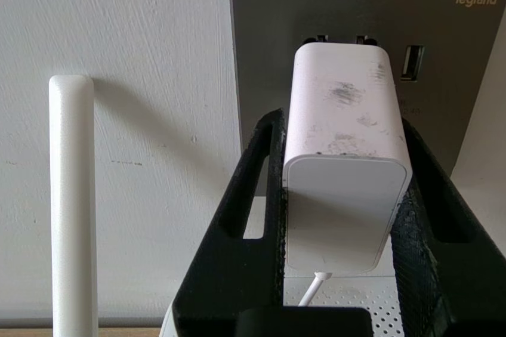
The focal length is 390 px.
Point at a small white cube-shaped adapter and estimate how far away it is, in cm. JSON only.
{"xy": [348, 172], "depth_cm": 9.2}
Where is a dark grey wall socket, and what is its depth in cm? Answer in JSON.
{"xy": [427, 15], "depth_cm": 12.3}
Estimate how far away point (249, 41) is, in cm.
12.6
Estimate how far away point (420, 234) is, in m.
0.082
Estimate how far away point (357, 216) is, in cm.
10.4
